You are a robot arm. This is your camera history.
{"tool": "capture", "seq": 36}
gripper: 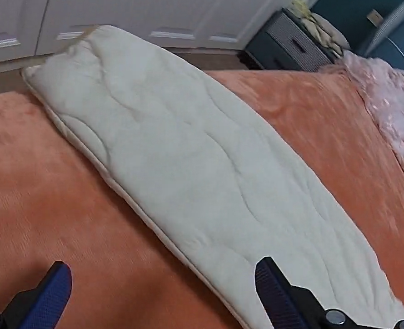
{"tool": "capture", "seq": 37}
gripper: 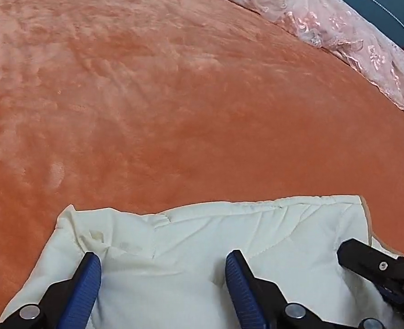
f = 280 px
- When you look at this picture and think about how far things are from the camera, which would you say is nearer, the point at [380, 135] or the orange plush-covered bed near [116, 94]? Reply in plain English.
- Checking the point at [380, 135] against the orange plush-covered bed near [116, 94], the one with less depth is the orange plush-covered bed near [116, 94].
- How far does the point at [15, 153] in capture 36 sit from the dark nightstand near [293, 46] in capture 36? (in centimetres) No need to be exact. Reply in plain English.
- A string stretched from the dark nightstand near [293, 46] in capture 36 to the point at [15, 153] in capture 36 would measure 132 cm.
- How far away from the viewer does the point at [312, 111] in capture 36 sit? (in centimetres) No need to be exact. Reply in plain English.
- The photo places the point at [312, 111] in capture 36 at a depth of 39 cm.
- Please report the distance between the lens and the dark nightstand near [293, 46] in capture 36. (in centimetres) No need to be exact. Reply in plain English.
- Along the camera's viewing axis, the dark nightstand near [293, 46] in capture 36 is 120 cm out.
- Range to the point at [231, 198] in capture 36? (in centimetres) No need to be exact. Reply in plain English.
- Looking through the camera, the point at [231, 198] in capture 36 is about 17 cm away.
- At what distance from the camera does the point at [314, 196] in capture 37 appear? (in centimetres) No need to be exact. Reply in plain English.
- Relative to the camera, the point at [314, 196] in capture 37 sits at a depth of 21 cm.
